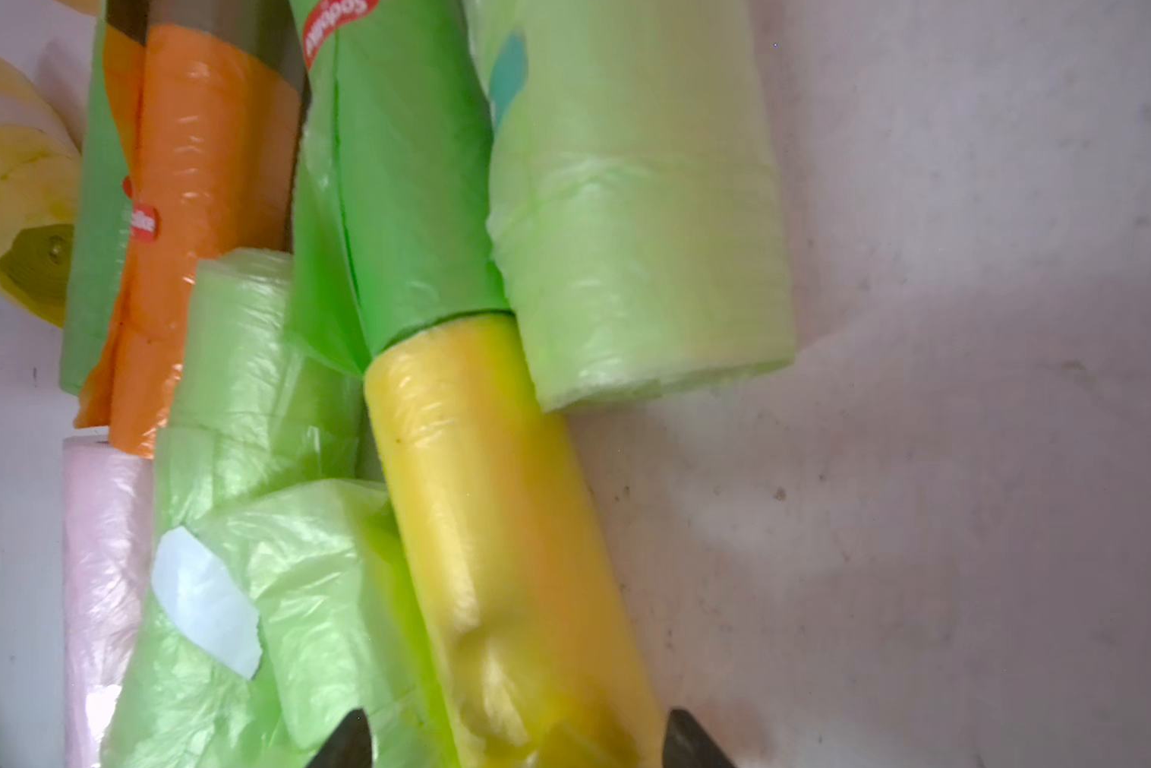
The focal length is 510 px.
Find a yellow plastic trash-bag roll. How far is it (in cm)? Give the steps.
Position in the image: (541, 668)
Endpoints: (433, 646), (620, 596)
Size in the image = sqrt((620 - 433)^2 + (646 - 596)^2) = 194 px
True size ≈ 4.2 cm
Depth = focal length * true size / size in the image = 510 * 4.2 / 194 = 11.0 cm
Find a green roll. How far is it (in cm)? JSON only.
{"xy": [632, 178], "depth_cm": 8.5}
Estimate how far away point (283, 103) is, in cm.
16.5
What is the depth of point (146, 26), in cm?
15.5
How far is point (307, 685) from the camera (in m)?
0.125
